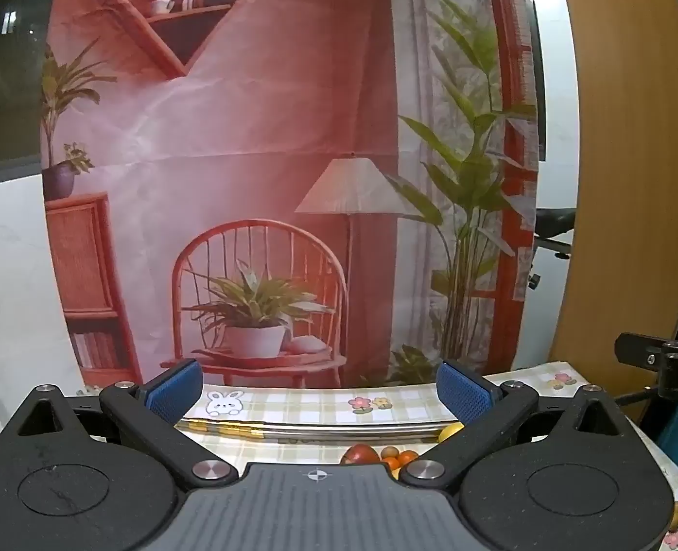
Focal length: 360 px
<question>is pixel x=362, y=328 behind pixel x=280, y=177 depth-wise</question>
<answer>Yes.</answer>
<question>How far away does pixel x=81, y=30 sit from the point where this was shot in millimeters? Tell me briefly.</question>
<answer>Estimated at 545 millimeters.</answer>
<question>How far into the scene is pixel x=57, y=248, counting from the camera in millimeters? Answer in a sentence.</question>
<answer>I'd estimate 683 millimeters.</answer>
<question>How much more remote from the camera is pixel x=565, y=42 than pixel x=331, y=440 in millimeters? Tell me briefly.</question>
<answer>Estimated 460 millimeters.</answer>
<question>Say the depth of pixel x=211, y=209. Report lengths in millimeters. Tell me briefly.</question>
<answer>728 millimeters or so.</answer>
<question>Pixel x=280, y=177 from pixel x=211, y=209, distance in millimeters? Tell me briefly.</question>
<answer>Close to 162 millimeters.</answer>
